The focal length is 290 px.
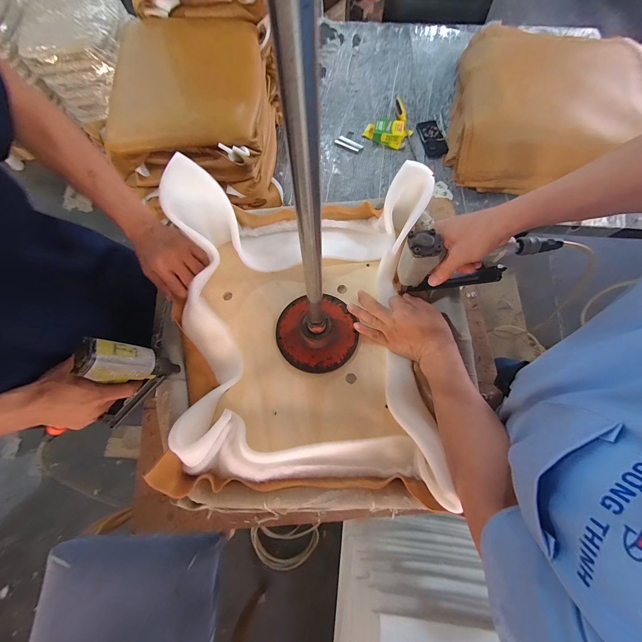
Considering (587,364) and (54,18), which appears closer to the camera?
(587,364)

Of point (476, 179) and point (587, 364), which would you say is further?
point (476, 179)

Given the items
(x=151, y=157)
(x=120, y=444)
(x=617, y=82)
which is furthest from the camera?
(x=120, y=444)

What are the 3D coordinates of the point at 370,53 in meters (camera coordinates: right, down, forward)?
(0.219, -1.175, 1.265)

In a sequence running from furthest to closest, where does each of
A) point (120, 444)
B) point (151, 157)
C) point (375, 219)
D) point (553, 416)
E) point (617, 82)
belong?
point (120, 444) → point (617, 82) → point (151, 157) → point (375, 219) → point (553, 416)

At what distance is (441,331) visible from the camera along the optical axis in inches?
17.79

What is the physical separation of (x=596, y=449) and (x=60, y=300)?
58.1 centimetres

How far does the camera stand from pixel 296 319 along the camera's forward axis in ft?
1.705

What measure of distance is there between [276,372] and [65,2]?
2.204 meters

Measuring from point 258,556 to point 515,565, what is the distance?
147.7cm

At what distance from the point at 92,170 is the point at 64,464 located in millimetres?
1627

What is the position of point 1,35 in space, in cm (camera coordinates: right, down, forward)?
(-175.2, -156.3, 157.5)

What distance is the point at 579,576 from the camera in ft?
0.531

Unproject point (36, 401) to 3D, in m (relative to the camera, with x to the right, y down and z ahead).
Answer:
(-0.371, 0.105, 0.376)

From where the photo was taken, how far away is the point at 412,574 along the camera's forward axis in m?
0.691

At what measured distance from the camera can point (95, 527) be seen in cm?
88.1

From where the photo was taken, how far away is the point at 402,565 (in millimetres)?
733

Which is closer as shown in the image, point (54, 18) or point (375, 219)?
point (375, 219)

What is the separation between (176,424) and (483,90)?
1.303 m

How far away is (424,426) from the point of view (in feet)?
1.363

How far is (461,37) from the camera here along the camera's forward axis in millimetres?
1260

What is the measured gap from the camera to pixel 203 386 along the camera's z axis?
1.596ft

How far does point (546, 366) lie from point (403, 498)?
272mm
